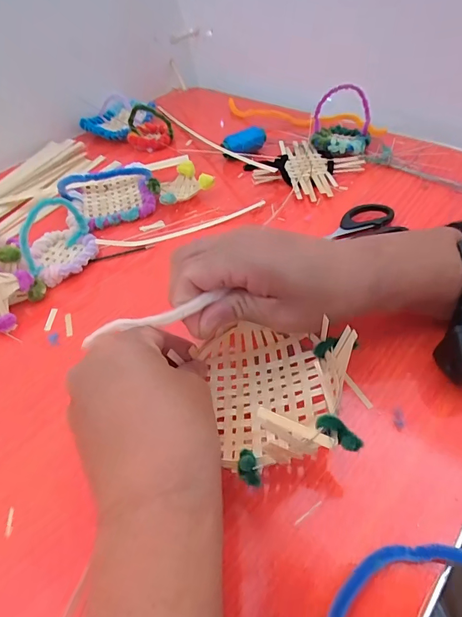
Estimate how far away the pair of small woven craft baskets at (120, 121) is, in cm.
53.8
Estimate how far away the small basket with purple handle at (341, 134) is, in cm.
45.2
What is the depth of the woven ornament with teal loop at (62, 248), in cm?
35.6
